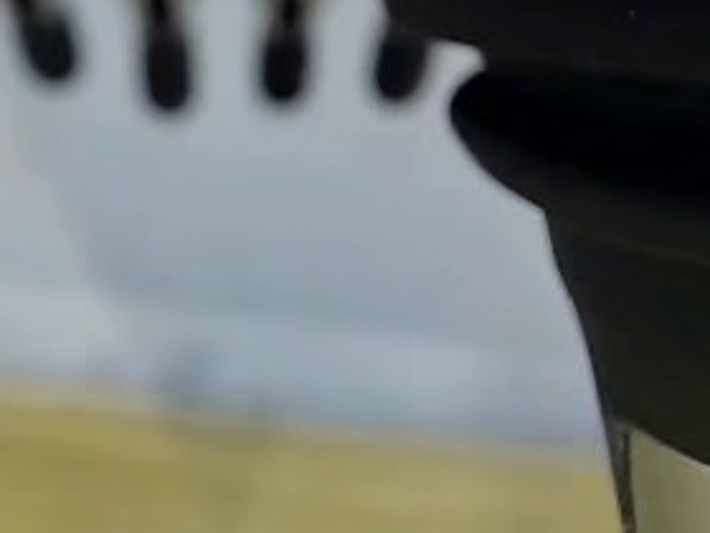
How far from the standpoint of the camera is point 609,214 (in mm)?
71

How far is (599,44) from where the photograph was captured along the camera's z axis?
0.062 metres

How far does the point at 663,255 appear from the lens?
0.074m

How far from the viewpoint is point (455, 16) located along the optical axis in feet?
0.226
